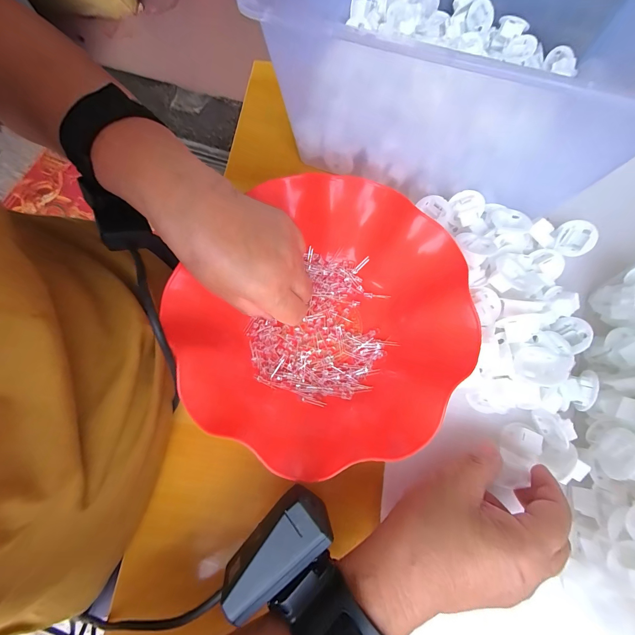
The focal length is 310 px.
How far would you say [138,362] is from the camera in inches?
8.75

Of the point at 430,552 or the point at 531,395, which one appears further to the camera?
the point at 531,395

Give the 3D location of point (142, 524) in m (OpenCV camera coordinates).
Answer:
(-0.136, 0.161, 0.238)

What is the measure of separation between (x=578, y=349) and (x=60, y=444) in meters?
0.370

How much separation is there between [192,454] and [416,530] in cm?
18.0

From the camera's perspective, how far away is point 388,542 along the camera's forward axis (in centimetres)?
17.4

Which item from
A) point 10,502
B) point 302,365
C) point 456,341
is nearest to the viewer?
point 10,502

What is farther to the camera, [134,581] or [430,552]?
[134,581]

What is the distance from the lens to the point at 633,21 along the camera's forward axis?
33.0 centimetres

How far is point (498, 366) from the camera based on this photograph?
0.242 m

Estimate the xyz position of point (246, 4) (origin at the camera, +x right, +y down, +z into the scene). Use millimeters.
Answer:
(-48, -213, 208)

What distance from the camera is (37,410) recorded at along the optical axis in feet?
0.536

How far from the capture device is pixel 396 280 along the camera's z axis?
28.3cm

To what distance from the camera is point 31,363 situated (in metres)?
0.163

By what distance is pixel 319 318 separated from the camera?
0.943 ft

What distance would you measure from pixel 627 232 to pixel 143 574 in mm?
624

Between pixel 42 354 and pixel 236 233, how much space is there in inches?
5.00

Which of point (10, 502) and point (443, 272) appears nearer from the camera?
point (10, 502)

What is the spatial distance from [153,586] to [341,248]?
0.313m

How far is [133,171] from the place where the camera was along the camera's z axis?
19.0 centimetres

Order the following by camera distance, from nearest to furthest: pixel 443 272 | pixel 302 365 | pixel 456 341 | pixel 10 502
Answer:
1. pixel 10 502
2. pixel 456 341
3. pixel 443 272
4. pixel 302 365

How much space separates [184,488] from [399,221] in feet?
0.934

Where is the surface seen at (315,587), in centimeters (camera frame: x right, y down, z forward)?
(-0.1, 14.7, 16.7)
